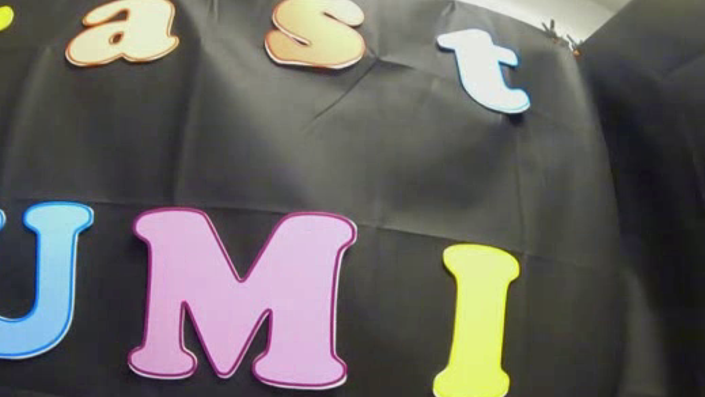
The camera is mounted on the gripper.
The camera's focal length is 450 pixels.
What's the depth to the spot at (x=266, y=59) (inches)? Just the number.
33.3
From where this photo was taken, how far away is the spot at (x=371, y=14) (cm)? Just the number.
96.3
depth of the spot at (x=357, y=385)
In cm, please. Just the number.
64.3
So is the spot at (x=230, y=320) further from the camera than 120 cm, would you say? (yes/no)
no
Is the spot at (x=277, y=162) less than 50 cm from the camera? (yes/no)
no
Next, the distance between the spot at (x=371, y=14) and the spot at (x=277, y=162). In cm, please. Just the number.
52.6
